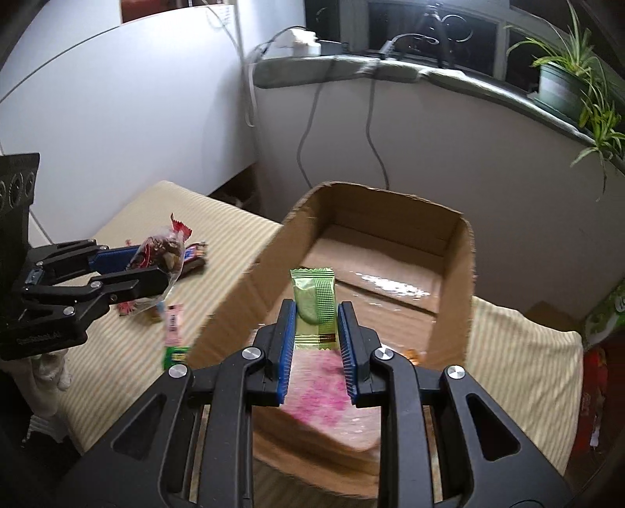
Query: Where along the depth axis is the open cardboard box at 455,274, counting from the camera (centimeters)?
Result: Looks like 20.3 centimeters.
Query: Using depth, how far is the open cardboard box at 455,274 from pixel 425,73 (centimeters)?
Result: Around 35.5 centimeters.
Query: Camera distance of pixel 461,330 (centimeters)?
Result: 14.5 centimeters from the camera.
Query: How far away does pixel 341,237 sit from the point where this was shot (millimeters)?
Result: Around 287 millimeters.
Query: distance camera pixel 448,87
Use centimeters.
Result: Its depth is about 31.1 centimeters.
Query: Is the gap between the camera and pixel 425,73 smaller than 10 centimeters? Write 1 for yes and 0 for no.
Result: 0
